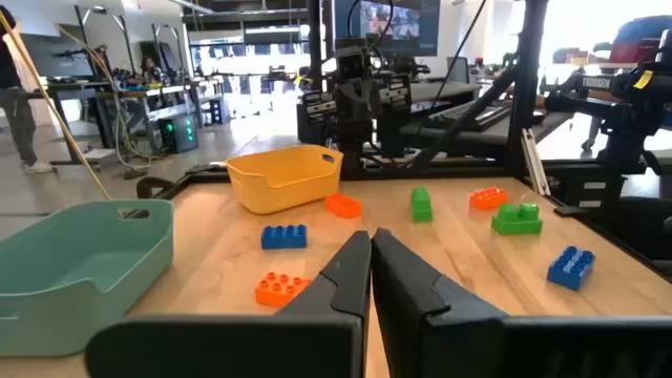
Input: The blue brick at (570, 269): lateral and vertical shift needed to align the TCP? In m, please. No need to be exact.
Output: Correction is 0.25m right and 0.15m down.
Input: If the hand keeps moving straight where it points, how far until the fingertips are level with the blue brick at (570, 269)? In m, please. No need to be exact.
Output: Roughly 0.23m ahead of the tips.
